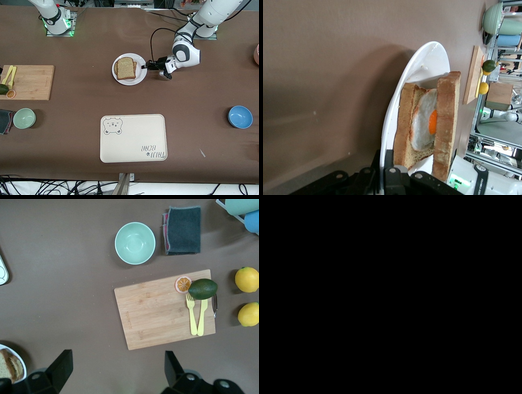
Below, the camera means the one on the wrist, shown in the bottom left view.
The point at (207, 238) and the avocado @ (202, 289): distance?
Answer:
6.8 in.
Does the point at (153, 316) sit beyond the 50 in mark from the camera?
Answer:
No.
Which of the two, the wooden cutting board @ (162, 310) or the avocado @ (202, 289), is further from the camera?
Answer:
The wooden cutting board.
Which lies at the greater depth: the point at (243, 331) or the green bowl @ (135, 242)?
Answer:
The point at (243, 331).
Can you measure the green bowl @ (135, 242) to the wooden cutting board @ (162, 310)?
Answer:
9.7 in.
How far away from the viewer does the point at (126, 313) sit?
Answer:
21.9 in.
